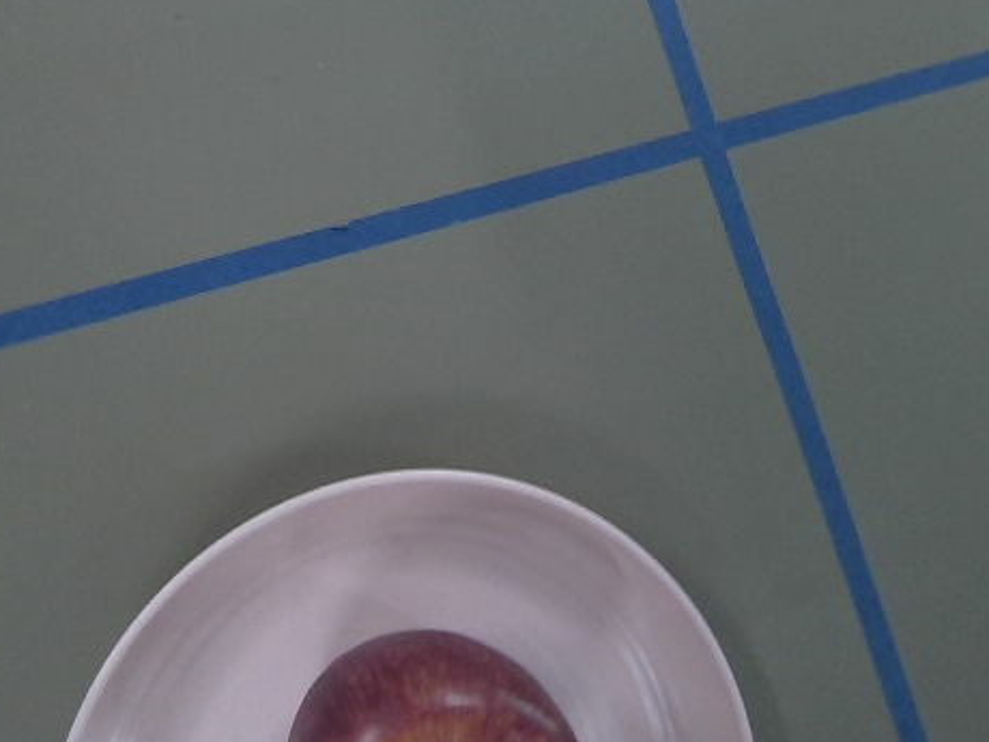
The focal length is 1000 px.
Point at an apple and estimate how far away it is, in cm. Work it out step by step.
Position in the image: (420, 725)
Opposite edges: (293, 723), (566, 723)
Size in pixels = 566 - 293 = 273 px
Actual size ≈ 6.9 cm
Distance = focal length * actual size / size in pixels = 1000 * 6.9 / 273 = 25.3 cm
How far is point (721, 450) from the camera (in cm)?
33.8
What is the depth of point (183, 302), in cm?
30.8
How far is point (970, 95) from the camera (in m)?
0.378
